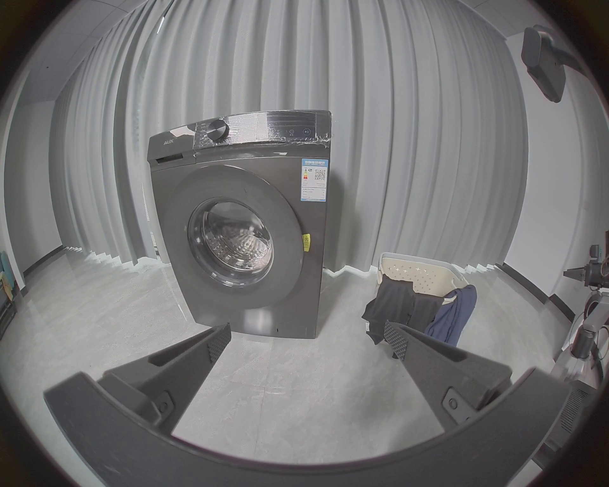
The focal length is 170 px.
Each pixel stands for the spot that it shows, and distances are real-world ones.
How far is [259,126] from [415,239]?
1.215 meters

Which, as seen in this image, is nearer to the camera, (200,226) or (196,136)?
(196,136)

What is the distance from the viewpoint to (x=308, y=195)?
16.93 inches

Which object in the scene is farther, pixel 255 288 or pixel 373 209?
pixel 373 209

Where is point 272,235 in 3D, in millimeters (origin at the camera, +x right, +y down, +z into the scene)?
(-88, -21, 456)

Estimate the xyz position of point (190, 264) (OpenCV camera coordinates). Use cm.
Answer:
(-40.3, 7.8, 51.2)

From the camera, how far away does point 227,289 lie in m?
0.544

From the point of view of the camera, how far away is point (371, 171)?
93.4cm

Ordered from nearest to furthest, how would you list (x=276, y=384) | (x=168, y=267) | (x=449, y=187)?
(x=276, y=384)
(x=449, y=187)
(x=168, y=267)

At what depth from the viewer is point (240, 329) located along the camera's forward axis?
26.27 inches

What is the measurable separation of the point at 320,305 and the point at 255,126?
0.872m

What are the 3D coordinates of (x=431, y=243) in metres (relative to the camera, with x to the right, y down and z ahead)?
(1.006, 0.008, 1.103)

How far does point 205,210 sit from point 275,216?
0.813 feet

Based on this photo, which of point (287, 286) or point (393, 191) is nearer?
point (287, 286)

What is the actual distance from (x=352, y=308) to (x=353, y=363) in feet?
1.100

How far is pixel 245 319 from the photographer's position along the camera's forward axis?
633 millimetres

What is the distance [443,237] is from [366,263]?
0.750 m

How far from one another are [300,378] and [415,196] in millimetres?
1251

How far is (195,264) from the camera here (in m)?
0.515

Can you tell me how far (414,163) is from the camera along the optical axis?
35.51 inches

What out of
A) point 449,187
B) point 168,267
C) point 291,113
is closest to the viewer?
point 291,113

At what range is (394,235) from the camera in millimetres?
1062

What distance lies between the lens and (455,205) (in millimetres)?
1014
